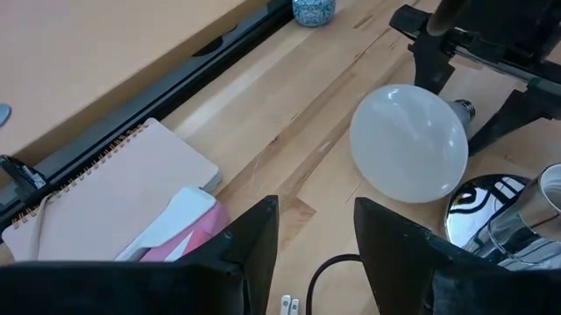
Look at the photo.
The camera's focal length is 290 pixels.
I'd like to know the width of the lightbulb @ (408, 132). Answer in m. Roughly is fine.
0.09 m
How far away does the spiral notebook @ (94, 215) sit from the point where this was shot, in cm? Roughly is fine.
27 cm
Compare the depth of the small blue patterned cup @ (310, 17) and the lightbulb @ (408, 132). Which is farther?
the small blue patterned cup
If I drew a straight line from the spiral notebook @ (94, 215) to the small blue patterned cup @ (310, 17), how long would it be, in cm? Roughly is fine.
37 cm
